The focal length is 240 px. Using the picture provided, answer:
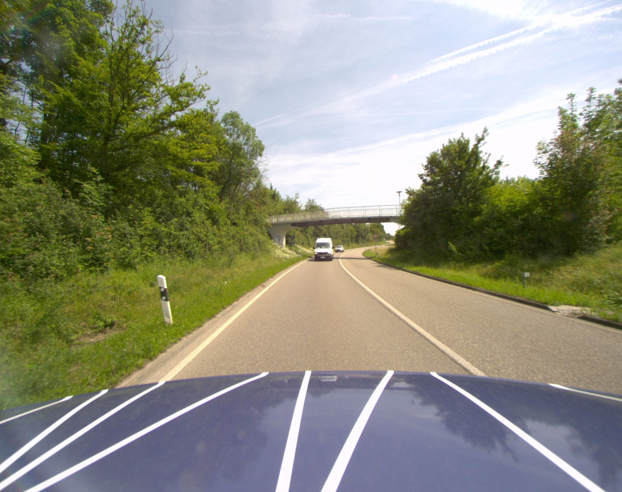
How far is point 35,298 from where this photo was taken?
15.4ft

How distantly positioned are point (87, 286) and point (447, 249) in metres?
20.4

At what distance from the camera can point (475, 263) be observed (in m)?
13.9

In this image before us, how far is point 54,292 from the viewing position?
5.36m

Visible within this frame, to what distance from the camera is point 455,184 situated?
19.1 metres

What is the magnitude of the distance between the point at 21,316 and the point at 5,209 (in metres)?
2.66

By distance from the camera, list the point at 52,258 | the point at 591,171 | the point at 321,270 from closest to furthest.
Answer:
the point at 52,258
the point at 591,171
the point at 321,270

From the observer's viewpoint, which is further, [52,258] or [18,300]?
[52,258]

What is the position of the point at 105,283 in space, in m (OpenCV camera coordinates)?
(-5.71, 1.03, 6.67)

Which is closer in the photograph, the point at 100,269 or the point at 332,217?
the point at 100,269

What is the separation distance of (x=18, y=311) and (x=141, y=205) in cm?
688

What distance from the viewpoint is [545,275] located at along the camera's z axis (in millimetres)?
8980

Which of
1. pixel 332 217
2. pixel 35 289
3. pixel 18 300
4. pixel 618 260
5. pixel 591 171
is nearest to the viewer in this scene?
pixel 18 300

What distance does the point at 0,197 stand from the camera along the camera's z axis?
5029mm

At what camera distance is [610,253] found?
29.0 ft

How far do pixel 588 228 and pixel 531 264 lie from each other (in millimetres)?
2268

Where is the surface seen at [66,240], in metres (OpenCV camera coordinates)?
(-6.18, -0.12, 6.09)

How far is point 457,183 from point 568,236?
35.9 feet

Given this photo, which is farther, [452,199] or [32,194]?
[452,199]

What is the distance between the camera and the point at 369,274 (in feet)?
45.5

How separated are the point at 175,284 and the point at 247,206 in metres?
15.7

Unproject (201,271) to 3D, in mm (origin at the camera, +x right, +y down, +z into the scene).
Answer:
(-4827, 1129, 10645)

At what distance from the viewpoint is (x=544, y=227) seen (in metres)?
11.1
